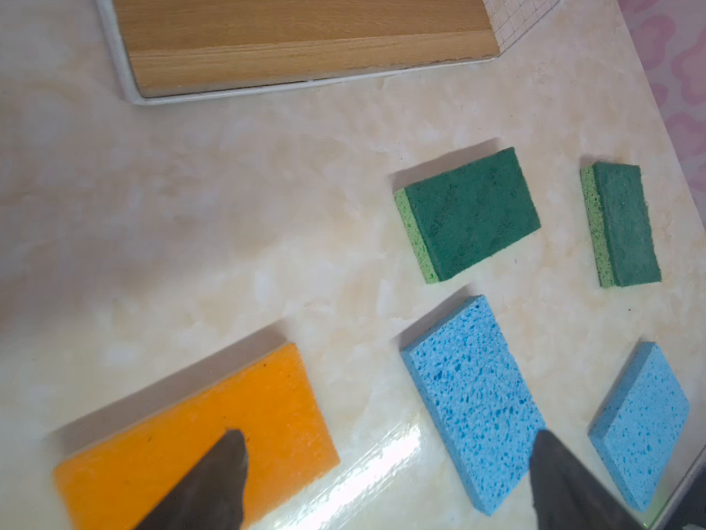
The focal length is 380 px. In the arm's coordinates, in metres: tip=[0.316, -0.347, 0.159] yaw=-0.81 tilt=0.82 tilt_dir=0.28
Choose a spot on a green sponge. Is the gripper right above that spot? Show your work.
Green sponge: at (469, 213)
Where the gripper would land: (275, 389)
Gap right in the image ~ 0.137 m
Gap up in the image ~ 0.110 m
Image right, in the arm's axes = (cos(yaw), sin(yaw)) = (cos(-0.81), sin(-0.81)) = (0.689, -0.724)
Image up, in the arm's axes = (-sin(yaw), cos(yaw)) = (0.724, 0.689)
Move = gap right * image right + gap up * image up = 0.137 * (0.689, -0.724) + 0.110 * (0.724, 0.689) = (0.174, -0.023) m
Target = tip + move = (0.316, -0.347) + (0.174, -0.023) = (0.490, -0.370) m
Length of the move = sqrt(0.174**2 + (-0.023)**2) = 0.176 m
Lined up (within 0.02 m)? 0.176 >= 0.02, so no
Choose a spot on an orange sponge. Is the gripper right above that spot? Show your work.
Orange sponge: at (112, 483)
Where the gripper would land: (275, 389)
Gap right in the image ~ -0.070 m
Gap up in the image ~ -0.034 m
Image right, in the arm's axes = (cos(yaw), sin(yaw)) = (cos(-0.81), sin(-0.81)) = (0.689, -0.724)
Image up, in the arm's axes = (-sin(yaw), cos(yaw)) = (0.724, 0.689)
Move = gap right * image right + gap up * image up = -0.070 * (0.689, -0.724) + (-0.034) * (0.724, 0.689) = (-0.073, 0.027) m
Target = tip + move = (0.316, -0.347) + (-0.073, 0.027) = (0.243, -0.320) m
Length of the move = sqrt((-0.073)**2 + 0.027**2) = 0.078 m
Lined up (within 0.02 m)? 0.078 >= 0.02, so no
